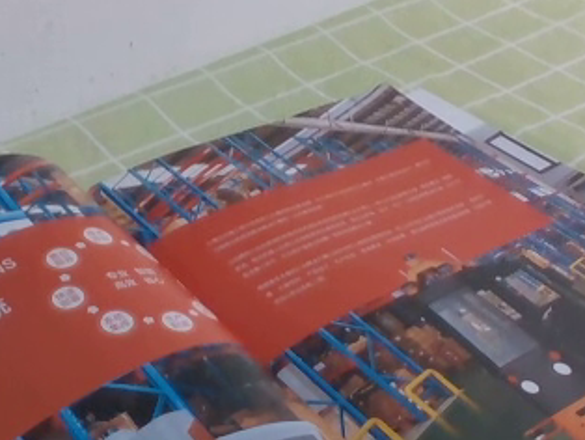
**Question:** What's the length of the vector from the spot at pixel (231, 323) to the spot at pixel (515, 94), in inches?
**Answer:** About 13.2 in

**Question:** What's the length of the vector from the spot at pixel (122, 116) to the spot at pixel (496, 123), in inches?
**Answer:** About 9.3 in

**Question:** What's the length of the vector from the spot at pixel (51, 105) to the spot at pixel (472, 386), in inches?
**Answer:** About 12.4 in

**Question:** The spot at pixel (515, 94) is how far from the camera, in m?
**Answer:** About 0.760 m

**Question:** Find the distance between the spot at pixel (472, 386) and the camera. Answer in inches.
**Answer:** About 19.1 in

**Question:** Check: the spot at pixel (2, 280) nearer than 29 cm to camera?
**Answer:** No

